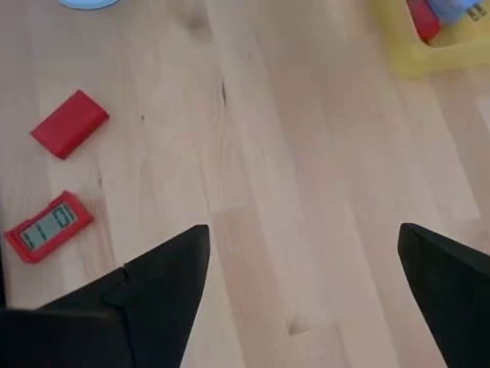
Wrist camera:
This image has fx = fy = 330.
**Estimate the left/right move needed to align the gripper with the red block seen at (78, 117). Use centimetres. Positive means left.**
+20.4

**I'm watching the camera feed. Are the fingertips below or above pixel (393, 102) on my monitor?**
Below.

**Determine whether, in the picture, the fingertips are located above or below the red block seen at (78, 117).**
Below.

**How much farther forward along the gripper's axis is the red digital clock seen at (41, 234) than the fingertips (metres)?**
0.163

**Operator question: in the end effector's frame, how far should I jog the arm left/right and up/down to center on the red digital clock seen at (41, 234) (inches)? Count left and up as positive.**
+8.7, -3.6

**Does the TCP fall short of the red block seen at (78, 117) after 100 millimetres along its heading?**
Yes.

